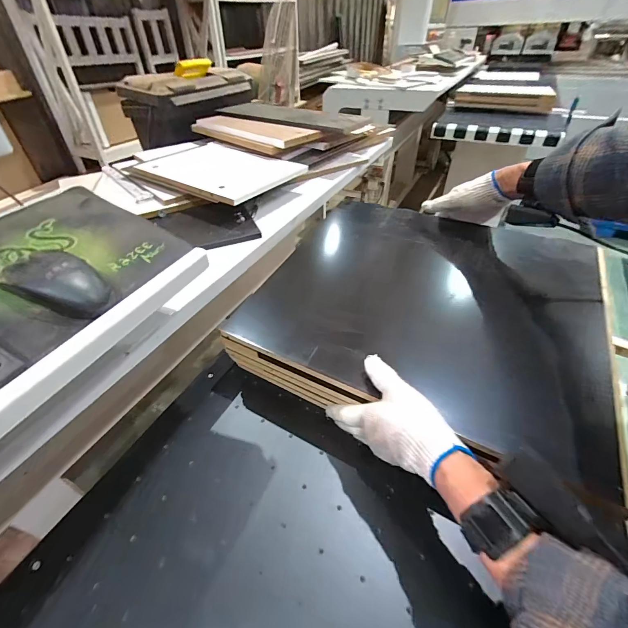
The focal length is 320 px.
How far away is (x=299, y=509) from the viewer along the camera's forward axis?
41.4 cm

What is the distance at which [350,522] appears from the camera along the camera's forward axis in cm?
40.4

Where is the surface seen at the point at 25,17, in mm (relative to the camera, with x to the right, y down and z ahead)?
(-1274, -1305, 1306)

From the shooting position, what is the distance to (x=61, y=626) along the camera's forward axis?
0.334 m

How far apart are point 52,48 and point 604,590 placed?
89.23 inches

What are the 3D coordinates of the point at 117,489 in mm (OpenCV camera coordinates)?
(-270, 239, 437)

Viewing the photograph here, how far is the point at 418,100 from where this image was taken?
5.944ft

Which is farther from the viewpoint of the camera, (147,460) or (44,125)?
(44,125)

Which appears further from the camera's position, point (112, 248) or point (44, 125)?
point (44, 125)

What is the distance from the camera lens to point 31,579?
0.360 meters

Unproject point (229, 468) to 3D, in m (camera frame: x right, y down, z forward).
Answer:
(-0.118, 0.213, 0.449)

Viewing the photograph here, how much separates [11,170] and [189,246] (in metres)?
1.760

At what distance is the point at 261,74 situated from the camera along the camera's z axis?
1.553 metres

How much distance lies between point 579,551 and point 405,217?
1.925ft

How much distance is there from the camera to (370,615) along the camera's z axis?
0.346m

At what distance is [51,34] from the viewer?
4.366 feet

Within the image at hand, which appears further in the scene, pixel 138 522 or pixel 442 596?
pixel 138 522

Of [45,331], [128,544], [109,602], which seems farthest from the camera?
[128,544]

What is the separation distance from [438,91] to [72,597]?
232.6cm

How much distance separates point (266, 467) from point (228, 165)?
740 millimetres

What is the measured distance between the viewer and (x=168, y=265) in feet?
1.255

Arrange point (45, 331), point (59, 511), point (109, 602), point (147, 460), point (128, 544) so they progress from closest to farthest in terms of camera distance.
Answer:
point (45, 331), point (109, 602), point (128, 544), point (147, 460), point (59, 511)

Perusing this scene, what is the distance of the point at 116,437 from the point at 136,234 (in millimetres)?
1355
